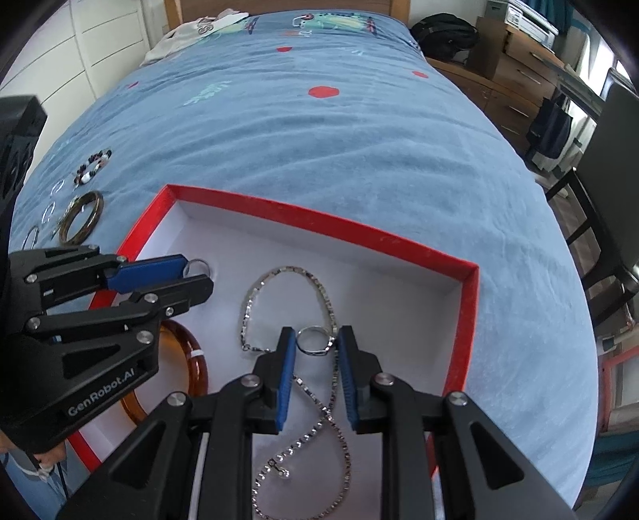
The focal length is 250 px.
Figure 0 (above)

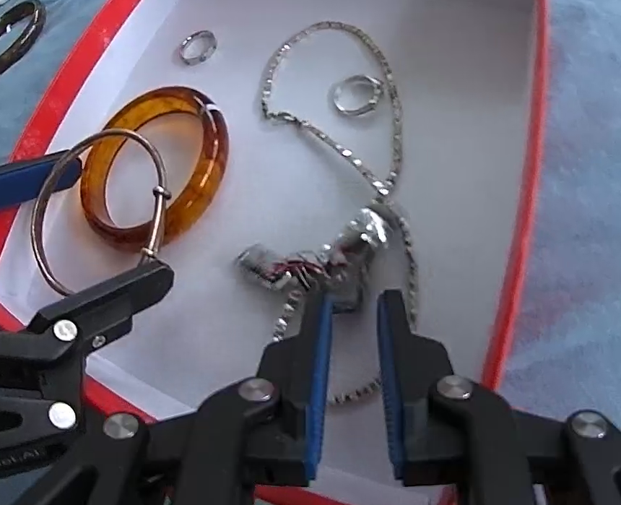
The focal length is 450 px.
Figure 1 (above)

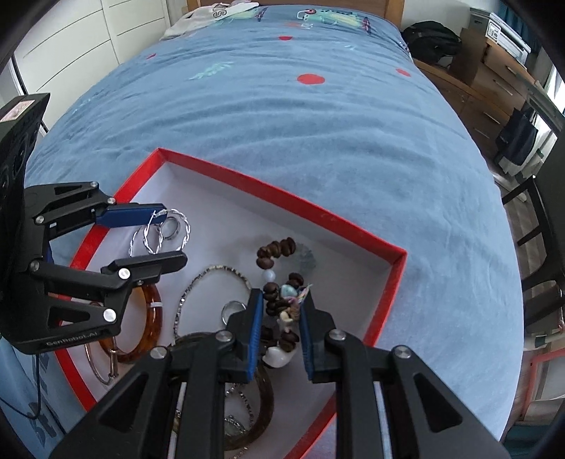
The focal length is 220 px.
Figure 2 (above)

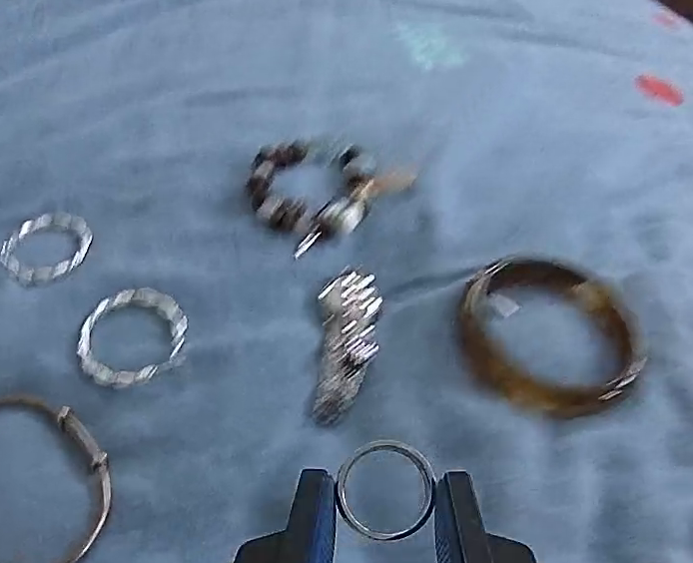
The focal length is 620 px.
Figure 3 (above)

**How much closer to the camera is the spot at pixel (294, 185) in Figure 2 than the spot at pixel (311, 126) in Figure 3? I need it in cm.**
16.0 cm

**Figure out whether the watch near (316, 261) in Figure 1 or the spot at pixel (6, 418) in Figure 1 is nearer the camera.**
The spot at pixel (6, 418) in Figure 1

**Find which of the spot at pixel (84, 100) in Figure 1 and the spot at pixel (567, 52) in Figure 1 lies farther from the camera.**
The spot at pixel (84, 100) in Figure 1

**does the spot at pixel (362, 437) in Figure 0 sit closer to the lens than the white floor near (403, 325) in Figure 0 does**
Yes

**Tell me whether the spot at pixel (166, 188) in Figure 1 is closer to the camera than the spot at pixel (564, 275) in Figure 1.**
No

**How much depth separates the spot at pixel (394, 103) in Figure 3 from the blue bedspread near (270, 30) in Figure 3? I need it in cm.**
7.1 cm

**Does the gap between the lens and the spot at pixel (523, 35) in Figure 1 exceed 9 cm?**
Yes

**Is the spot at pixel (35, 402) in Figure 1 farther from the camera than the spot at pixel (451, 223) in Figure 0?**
No

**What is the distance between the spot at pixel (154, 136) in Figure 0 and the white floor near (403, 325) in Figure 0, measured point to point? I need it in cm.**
35.1 cm

